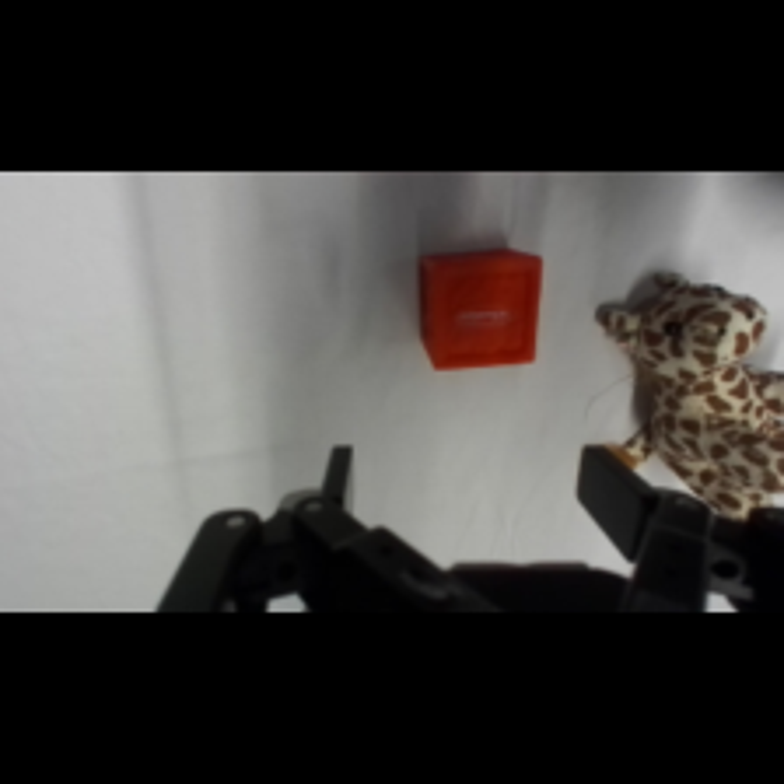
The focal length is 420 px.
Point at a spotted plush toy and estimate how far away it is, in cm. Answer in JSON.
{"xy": [701, 386], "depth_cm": 24.2}
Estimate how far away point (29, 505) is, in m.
0.308
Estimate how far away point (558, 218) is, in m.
0.248
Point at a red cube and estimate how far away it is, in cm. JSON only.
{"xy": [481, 309], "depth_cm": 21.6}
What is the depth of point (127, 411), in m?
0.284
